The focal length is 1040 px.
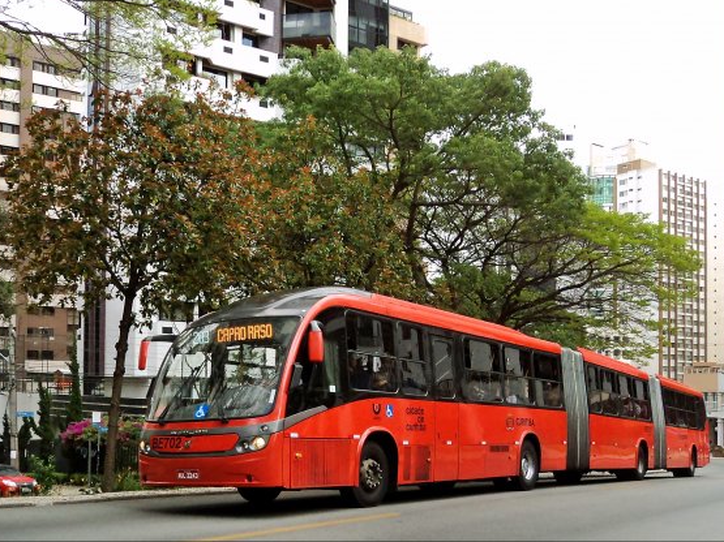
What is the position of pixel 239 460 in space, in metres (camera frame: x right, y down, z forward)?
(-1.52, 2.36, 13.00)

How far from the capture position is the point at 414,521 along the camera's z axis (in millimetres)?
12439

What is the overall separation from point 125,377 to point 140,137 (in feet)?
111

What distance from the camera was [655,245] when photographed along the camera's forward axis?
35994 mm

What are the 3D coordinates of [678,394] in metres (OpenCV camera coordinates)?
(9.87, 3.84, 32.60)

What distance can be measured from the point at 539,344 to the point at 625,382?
22.0 feet

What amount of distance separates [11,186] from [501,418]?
10042 millimetres

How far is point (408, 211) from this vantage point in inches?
1291

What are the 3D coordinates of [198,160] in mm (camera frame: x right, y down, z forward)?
(-2903, -1963, 18566)

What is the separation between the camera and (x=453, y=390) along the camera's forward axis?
57.9ft

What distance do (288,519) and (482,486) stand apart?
32.4ft

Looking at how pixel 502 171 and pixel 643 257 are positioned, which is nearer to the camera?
pixel 502 171

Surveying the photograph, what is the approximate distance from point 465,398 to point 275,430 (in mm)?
5725

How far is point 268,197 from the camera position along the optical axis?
23.4 m

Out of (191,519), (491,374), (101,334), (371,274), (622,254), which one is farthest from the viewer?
(101,334)

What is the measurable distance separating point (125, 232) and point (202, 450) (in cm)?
671

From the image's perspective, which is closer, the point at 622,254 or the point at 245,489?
the point at 245,489

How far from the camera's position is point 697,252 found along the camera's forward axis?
3785cm

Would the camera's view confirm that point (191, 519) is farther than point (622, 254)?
No

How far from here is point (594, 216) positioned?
3663cm

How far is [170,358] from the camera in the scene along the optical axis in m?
14.5

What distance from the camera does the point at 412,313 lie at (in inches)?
657

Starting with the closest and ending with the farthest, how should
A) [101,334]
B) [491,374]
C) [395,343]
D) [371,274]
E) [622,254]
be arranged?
1. [395,343]
2. [491,374]
3. [371,274]
4. [622,254]
5. [101,334]
